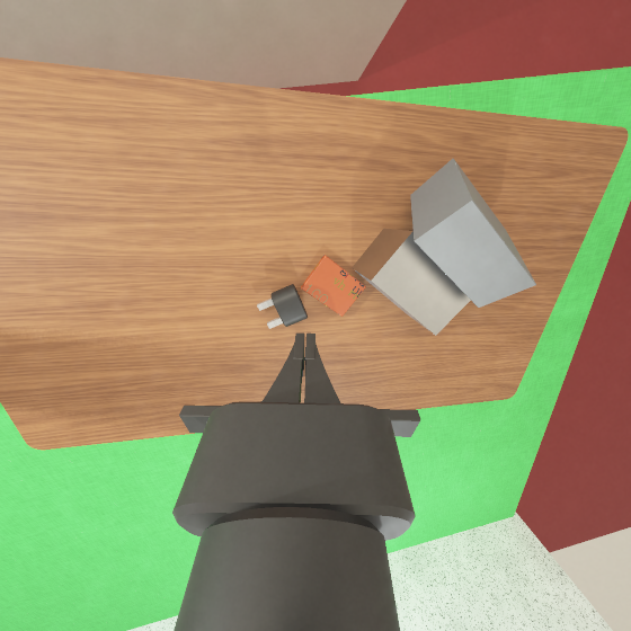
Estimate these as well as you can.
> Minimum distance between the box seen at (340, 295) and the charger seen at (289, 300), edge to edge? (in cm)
0.5 centimetres.
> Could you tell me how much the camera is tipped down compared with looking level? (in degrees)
66 deg.
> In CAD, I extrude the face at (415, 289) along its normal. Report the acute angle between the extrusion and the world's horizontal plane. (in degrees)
90 deg.
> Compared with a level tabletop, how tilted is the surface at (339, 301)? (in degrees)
0 deg.
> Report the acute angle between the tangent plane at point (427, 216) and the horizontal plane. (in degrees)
90 deg.
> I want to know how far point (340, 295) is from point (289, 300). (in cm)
5.8 centimetres.
